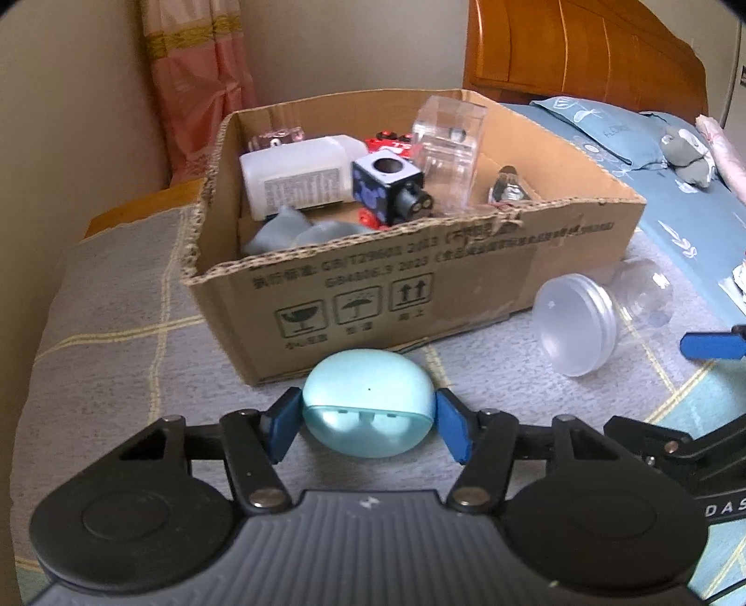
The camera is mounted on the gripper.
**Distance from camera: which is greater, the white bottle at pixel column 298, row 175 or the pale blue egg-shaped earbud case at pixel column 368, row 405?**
The white bottle

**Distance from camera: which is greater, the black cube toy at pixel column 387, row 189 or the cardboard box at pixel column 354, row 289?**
The black cube toy

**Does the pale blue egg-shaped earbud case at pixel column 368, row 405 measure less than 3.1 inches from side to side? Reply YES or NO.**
YES

